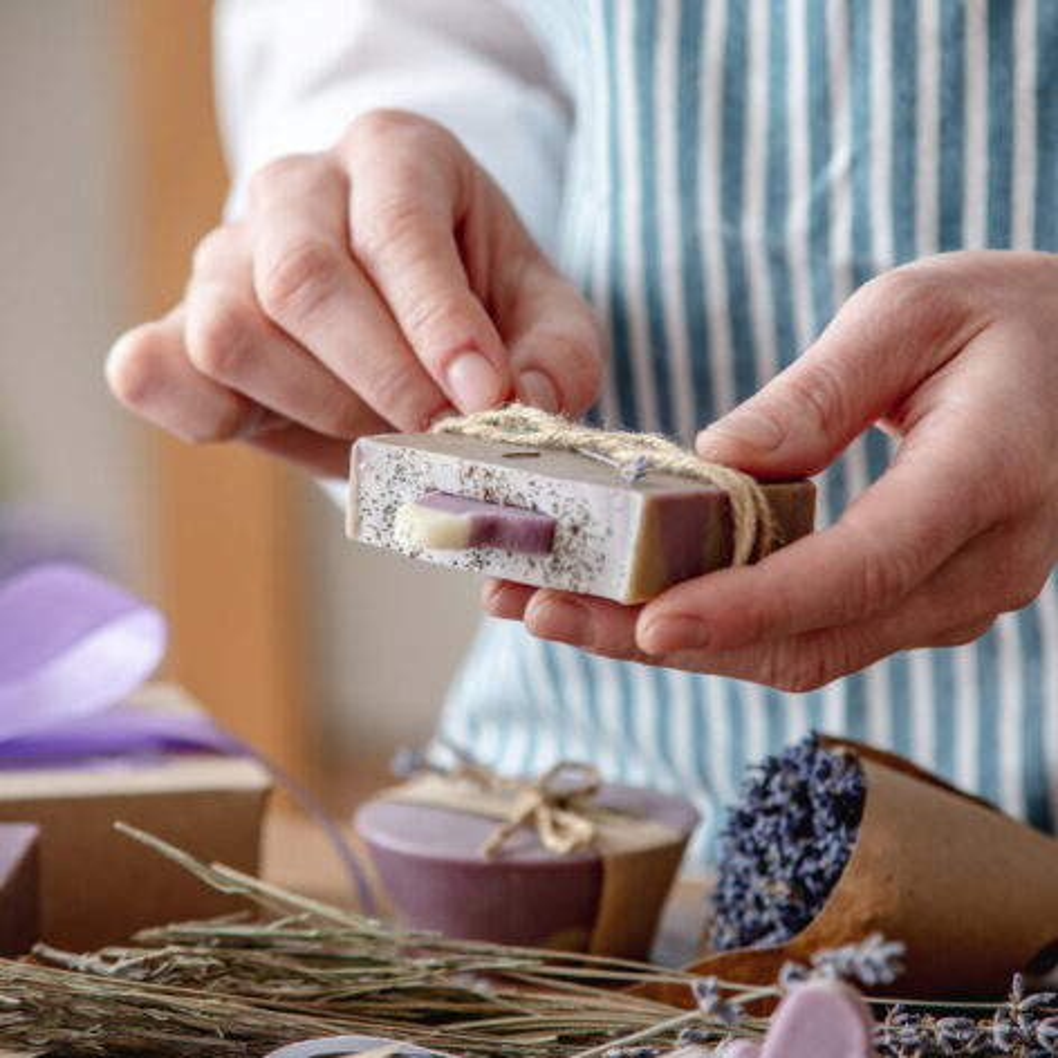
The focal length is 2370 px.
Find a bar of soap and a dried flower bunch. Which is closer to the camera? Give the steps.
Bar of soap: pixel (568, 496), depth ≈ 46.4 cm
Dried flower bunch: pixel (785, 843), depth ≈ 51.1 cm
Comparison: 46.4 < 51.1
Closer: bar of soap
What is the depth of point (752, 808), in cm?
52.2
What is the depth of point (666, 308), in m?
0.697
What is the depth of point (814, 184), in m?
0.675
